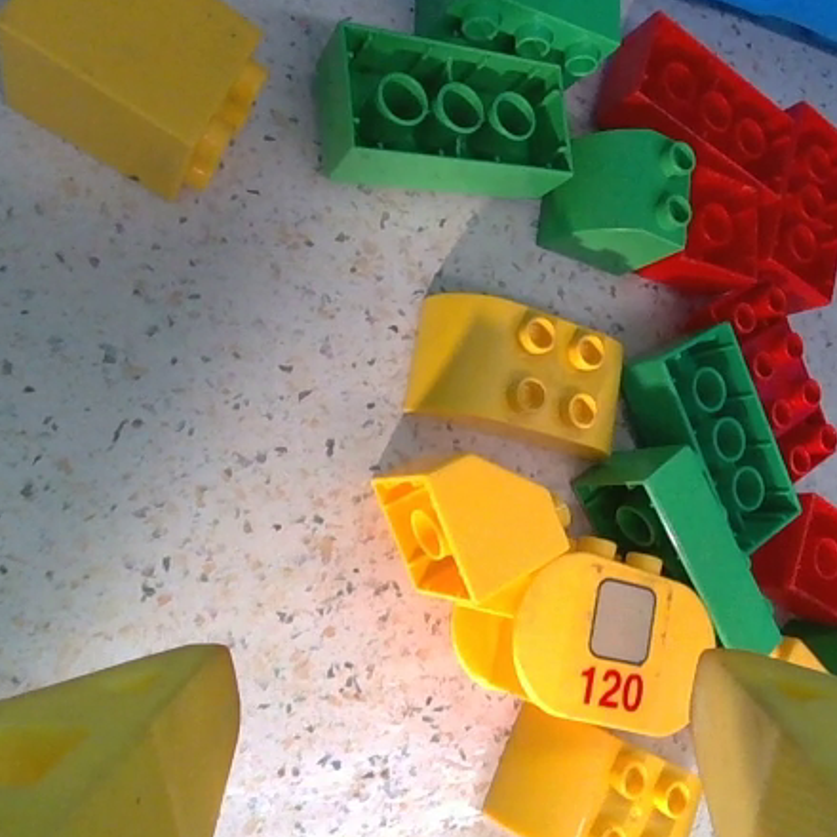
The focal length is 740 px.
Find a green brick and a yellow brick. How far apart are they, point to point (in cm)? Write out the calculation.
Green brick: at (417, 113), depth: about 18.2 cm
Yellow brick: at (505, 368), depth: about 18.6 cm
Difference in the image plane: about 6.6 cm
Depth difference = 18.6 - 18.2 = 0.4 cm
Distance = sqrt(difference in the image plane^2 + depth difference^2) = sqrt(6.6^2 + 0.4^2) = 6.6 cm
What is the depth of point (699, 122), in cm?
22.7
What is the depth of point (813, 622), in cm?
24.4
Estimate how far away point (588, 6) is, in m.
0.196
